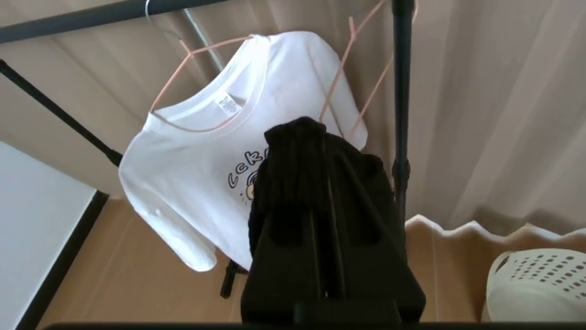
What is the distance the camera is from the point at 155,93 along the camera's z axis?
792 millimetres

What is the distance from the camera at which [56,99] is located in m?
0.964

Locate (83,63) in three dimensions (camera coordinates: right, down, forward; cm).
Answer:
(-55.2, -27.7, 78.4)

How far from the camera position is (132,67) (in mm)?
716

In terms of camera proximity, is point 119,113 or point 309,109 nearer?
point 309,109

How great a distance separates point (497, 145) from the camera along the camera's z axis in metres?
0.757

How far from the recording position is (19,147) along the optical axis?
4.556 ft

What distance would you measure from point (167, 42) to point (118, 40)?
10.4cm

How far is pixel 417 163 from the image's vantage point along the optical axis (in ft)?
3.038

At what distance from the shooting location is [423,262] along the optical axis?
123.5 centimetres

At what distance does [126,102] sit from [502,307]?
4.745 feet

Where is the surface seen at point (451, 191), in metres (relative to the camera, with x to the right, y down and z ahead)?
(0.539, 0.079, 0.995)

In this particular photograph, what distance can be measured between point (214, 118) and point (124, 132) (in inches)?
28.70

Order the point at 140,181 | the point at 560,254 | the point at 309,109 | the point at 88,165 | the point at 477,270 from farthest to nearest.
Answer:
the point at 88,165, the point at 477,270, the point at 560,254, the point at 309,109, the point at 140,181

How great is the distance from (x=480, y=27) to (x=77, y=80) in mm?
1010

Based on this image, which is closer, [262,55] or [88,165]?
[262,55]

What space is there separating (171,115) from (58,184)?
1.562 m

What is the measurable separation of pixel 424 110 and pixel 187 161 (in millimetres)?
566

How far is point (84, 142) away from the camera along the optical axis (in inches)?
48.25

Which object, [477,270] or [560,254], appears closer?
[560,254]

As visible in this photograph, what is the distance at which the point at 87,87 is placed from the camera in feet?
2.864

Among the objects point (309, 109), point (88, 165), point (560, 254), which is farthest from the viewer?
point (88, 165)

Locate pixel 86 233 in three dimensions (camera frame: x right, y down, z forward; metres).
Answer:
(-1.217, 0.390, 1.757)
